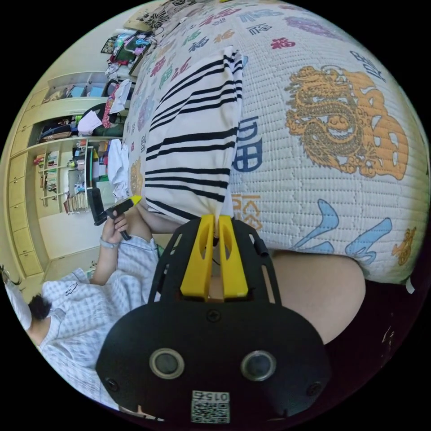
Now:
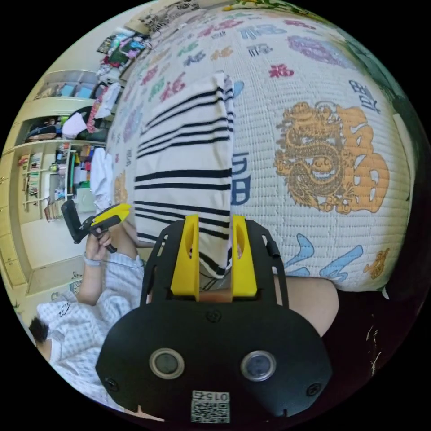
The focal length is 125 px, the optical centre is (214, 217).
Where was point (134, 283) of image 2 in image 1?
[146, 265]
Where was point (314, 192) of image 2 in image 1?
[333, 152]
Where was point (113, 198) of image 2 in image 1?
[129, 185]
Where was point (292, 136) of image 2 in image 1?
[302, 96]
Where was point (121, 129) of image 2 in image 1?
[135, 119]
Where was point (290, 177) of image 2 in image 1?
[305, 136]
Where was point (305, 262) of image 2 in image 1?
[328, 235]
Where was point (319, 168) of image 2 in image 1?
[335, 126]
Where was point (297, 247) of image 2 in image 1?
[319, 216]
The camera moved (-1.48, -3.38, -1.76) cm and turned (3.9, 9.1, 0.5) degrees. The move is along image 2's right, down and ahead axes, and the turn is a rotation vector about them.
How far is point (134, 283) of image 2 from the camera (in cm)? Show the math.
Same point in image 1: (146, 265)
Lens distortion: too large to triangulate
Depth ≈ 35.3 cm
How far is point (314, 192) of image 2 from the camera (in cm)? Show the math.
Same point in image 1: (333, 152)
Lens distortion: too large to triangulate
Depth ≈ 13.0 cm
